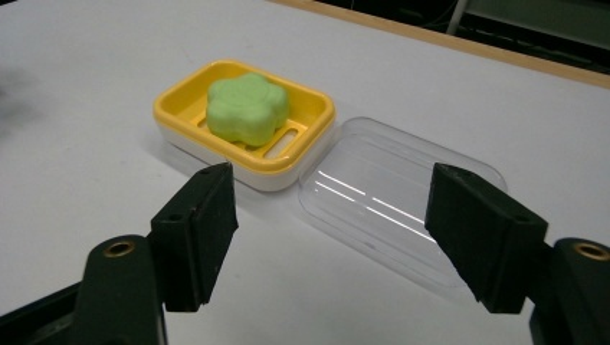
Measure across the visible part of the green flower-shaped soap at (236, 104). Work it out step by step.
Real size ≈ 6.3 cm
Opposite edges: (207, 97), (286, 118)
Size in the image = √((286 - 207)² + (118 - 97)²) = 82 px
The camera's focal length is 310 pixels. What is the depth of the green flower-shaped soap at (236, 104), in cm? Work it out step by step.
Distance from the camera = focal length × real size / size in the image = 310 × 6.3 / 82 = 23.8 cm
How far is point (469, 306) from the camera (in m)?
0.182
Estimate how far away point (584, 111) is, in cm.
30.0
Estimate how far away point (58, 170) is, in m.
0.246
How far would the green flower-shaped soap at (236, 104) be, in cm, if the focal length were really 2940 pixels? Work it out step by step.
Distance from the camera = focal length × real size / size in the image = 2940 × 6.3 / 82 = 225.9 cm
